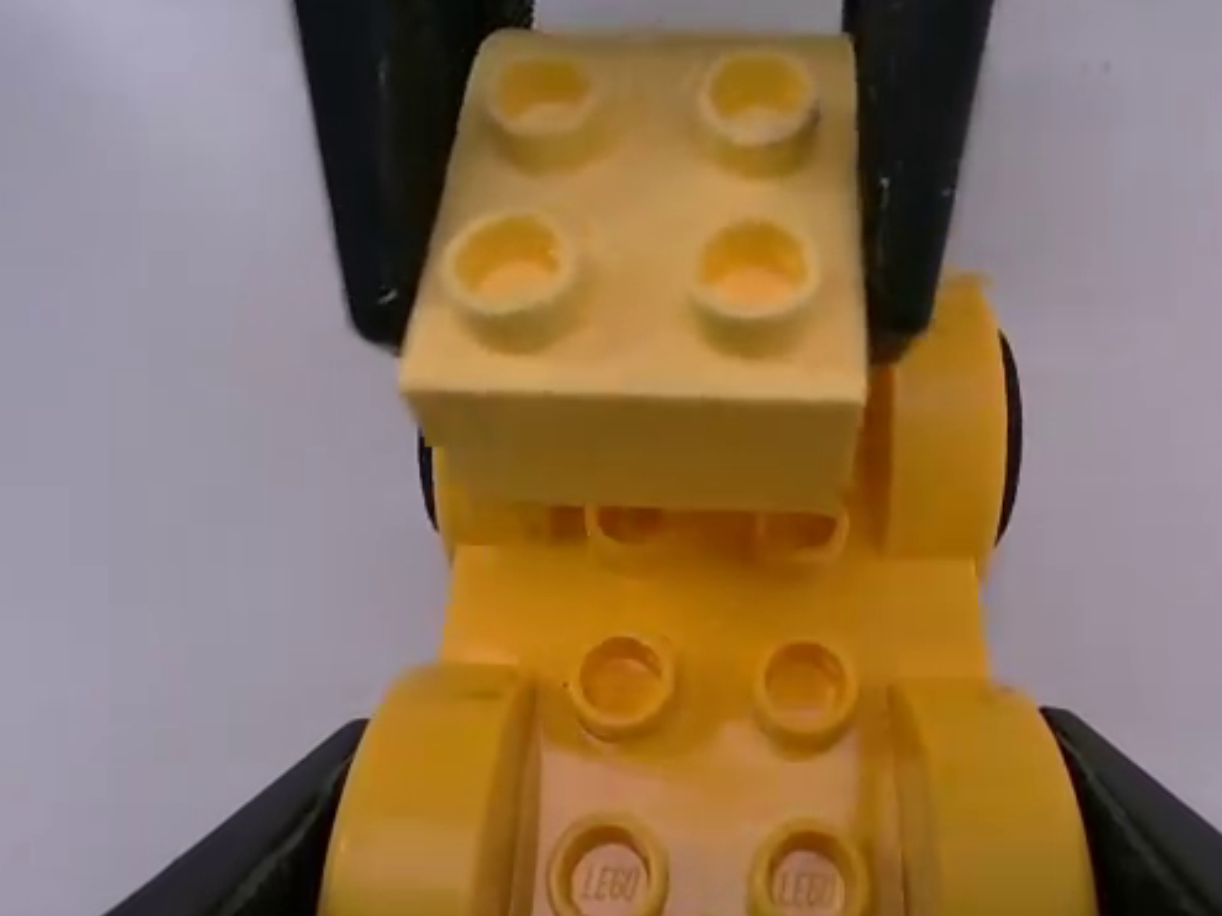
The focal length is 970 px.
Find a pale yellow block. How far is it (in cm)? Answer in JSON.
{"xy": [638, 322], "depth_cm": 6.8}
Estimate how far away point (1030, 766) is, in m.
0.073
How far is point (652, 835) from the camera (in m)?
0.079
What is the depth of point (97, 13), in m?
0.183
